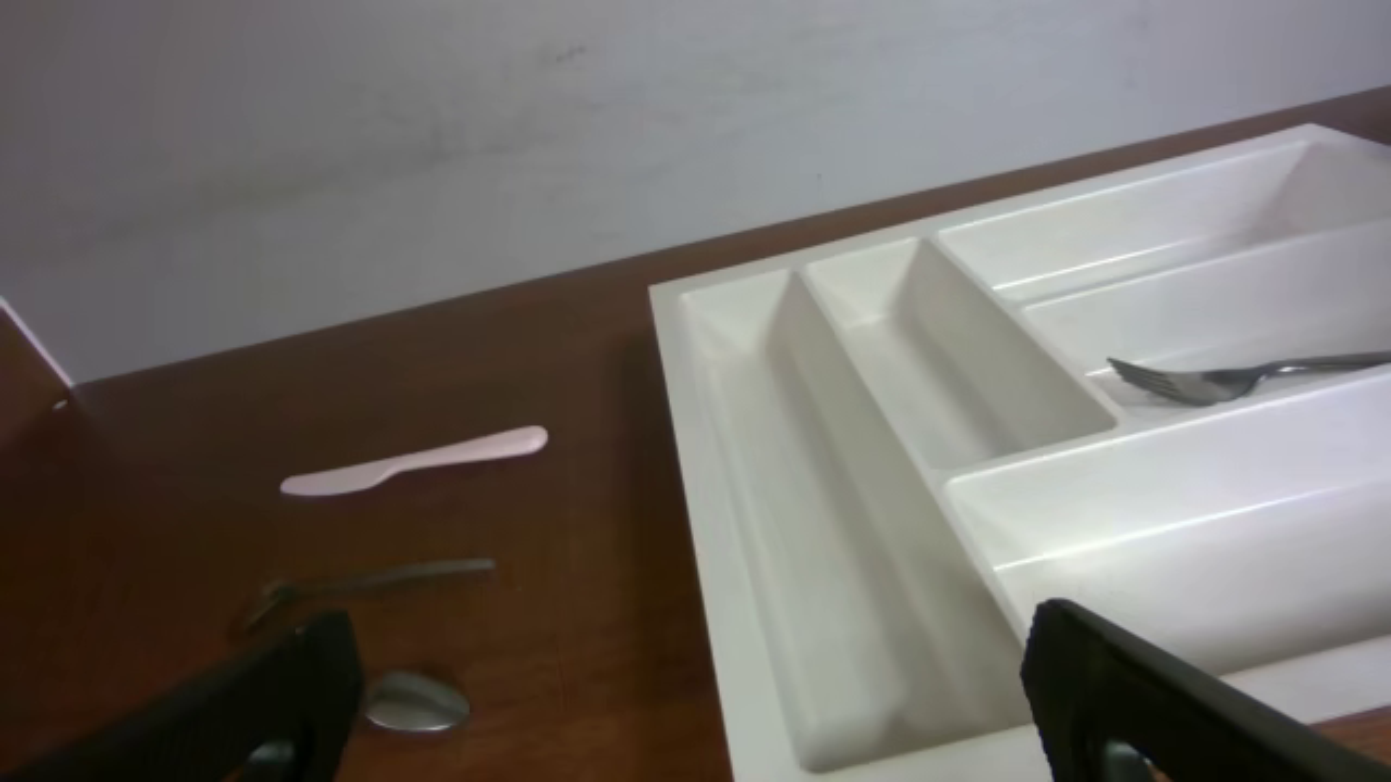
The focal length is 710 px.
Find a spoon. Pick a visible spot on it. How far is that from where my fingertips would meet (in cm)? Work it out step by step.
Where the fingertips would meet: at (690, 641), depth: about 9.5 cm
Spoon: at (418, 704), depth: about 28.0 cm
Ahead = object depth - fingertip depth = 28.0 - 9.5 = 18.5 cm
Right of the fingertips: about -11.0 cm
Down from the fingertips: about 9.1 cm
Straight-line distance = sqrt(ahead^2 + right^2 + down^2) = sqrt(18.5^2 + (-11.0)^2 + 9.1^2) = 23.4 cm
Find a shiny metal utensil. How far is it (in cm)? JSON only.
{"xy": [1189, 392], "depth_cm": 33.8}
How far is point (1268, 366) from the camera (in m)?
0.340
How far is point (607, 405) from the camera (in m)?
0.433
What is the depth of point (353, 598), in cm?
34.5
